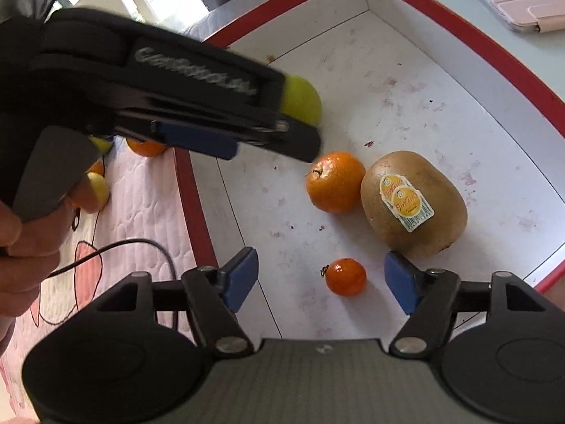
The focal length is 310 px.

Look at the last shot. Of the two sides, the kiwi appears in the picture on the right.
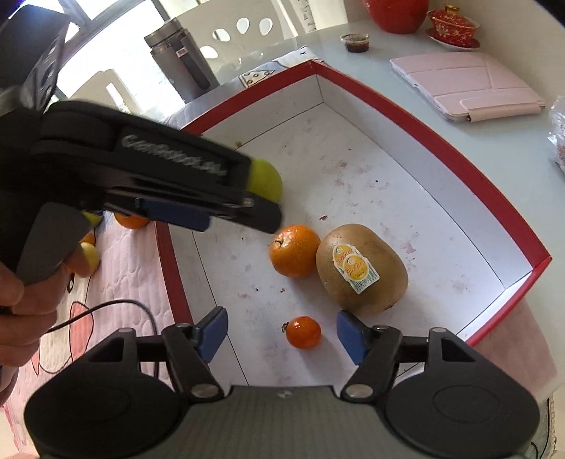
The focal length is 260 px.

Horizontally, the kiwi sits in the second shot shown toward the right.
